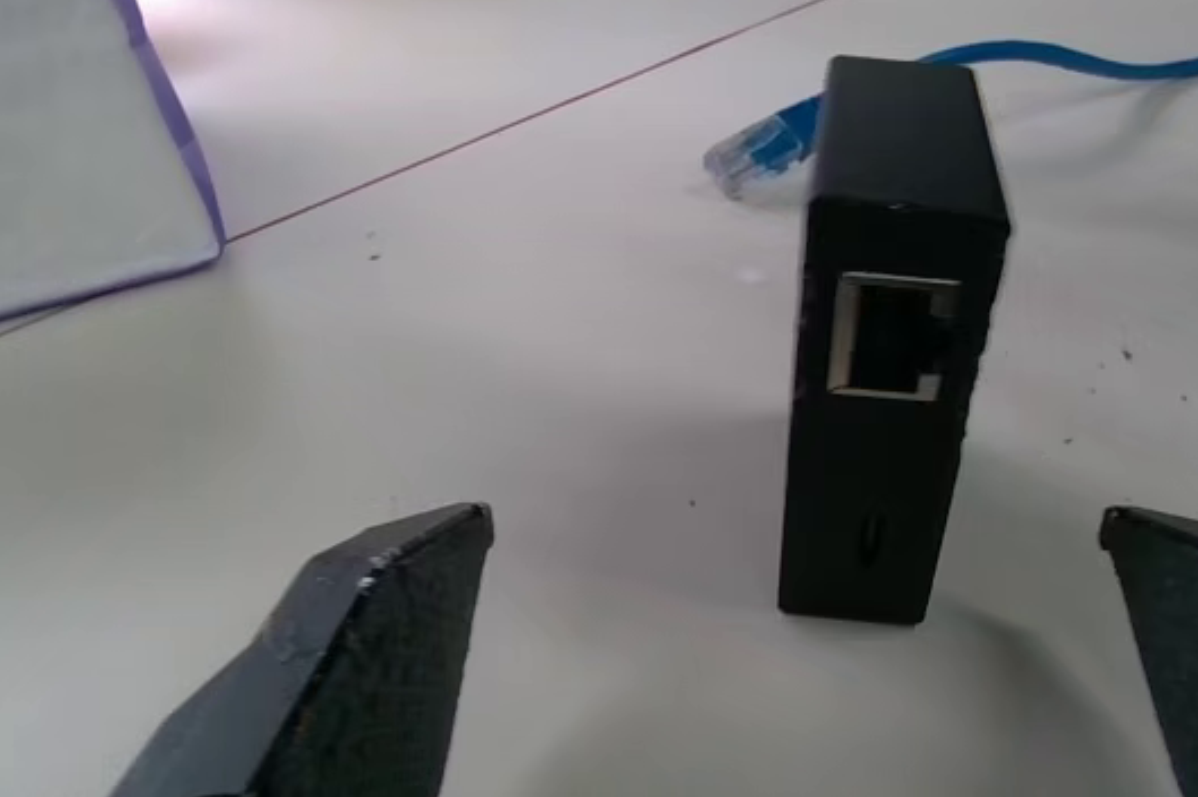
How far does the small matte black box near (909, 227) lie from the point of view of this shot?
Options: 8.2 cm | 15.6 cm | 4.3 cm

8.2 cm

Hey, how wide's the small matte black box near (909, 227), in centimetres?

1.8 cm

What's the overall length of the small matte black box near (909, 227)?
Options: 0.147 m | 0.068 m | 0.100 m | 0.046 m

0.068 m

